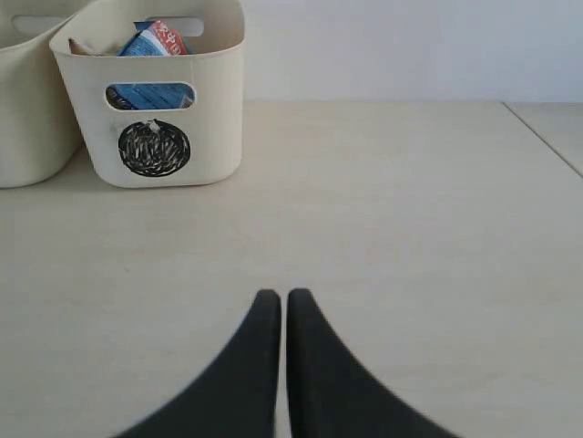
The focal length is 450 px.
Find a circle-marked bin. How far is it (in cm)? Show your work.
Position in the image: (203, 132)
Edges: (69, 93), (242, 93)
Span in pixels = 242 − 69 = 173 px
True span ≈ 15.8 cm
Distance from the camera = focal length × true span ÷ span in pixels = 450 × 15.8 ÷ 173 = 41.1 cm
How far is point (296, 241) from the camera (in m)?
0.409
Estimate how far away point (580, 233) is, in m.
0.424
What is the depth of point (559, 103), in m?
0.677
